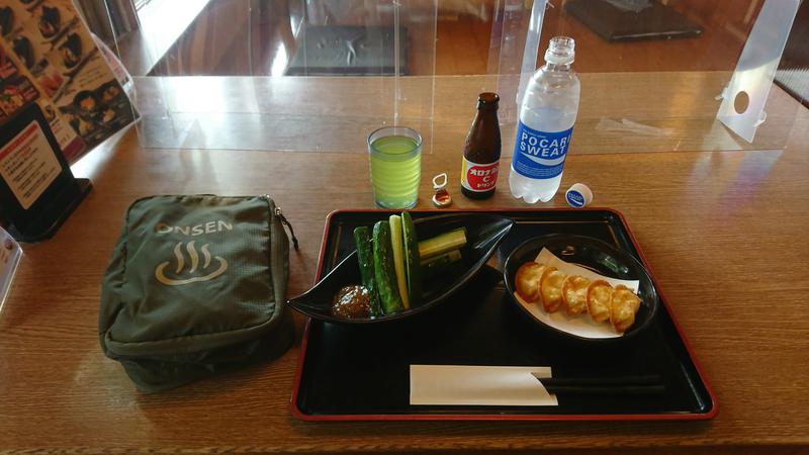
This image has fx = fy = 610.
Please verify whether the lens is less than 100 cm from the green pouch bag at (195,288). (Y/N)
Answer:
Y.
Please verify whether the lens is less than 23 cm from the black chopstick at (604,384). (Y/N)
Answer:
N.
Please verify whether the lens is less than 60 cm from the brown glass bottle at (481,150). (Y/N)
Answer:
N.
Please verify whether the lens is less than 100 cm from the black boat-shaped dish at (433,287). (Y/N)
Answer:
Y.
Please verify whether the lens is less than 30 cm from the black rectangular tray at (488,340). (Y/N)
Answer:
N.
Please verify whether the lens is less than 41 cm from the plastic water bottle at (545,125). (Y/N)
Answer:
N.
